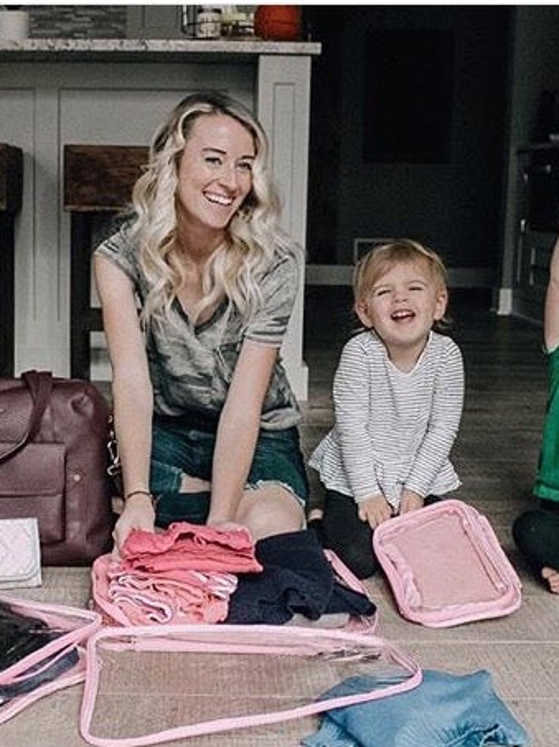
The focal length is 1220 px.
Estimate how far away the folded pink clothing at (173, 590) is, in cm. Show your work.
Edges: (91, 585), (228, 609)
Physical span ~ 20.6 cm
Apparent span = sqrt((228 - 91)**2 + (609 - 585)**2) = 139 px
Distance = focal length * physical span / apparent span = 1220 * 20.6 / 139 = 180.8 cm
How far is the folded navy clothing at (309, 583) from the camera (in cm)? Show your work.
Edges: (224, 620), (376, 608)
Physical span ~ 23.1 cm
Apparent span = sqrt((376 - 224)**2 + (620 - 608)**2) = 152 px
Distance = focal length * physical span / apparent span = 1220 * 23.1 / 152 = 185.4 cm
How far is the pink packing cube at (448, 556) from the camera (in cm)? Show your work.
Edges: (423, 507), (472, 623)
Physical span ~ 20.6 cm
Apparent span = sqrt((472 - 423)**2 + (623 - 507)**2) = 126 px
Distance = focal length * physical span / apparent span = 1220 * 20.6 / 126 = 199.5 cm
